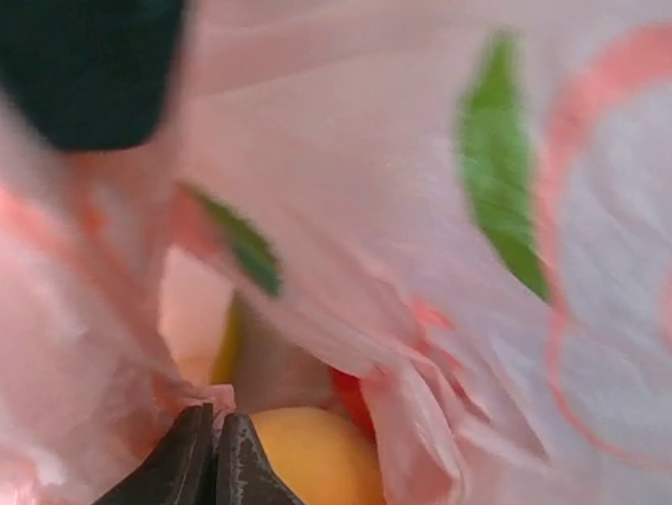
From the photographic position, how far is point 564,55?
233 millimetres

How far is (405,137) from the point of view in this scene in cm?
22.8

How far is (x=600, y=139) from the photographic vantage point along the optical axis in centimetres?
22.8

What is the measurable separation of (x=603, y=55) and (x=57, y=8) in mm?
214

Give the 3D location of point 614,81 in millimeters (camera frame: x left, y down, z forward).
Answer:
(-86, -53, 233)

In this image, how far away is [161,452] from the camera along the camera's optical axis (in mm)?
109

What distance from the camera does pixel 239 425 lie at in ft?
0.417

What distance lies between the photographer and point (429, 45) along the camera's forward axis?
0.233 m

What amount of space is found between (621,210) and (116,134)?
0.630ft

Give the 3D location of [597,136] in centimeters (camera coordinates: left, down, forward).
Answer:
(-8.0, -3.5, 22.8)

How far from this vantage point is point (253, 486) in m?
0.096

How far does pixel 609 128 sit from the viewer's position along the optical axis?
0.751 feet

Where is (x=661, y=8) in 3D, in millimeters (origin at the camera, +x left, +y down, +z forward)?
(-101, -75, 235)

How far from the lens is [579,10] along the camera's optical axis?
235 mm

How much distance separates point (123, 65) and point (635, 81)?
0.691 ft

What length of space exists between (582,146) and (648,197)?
0.025m
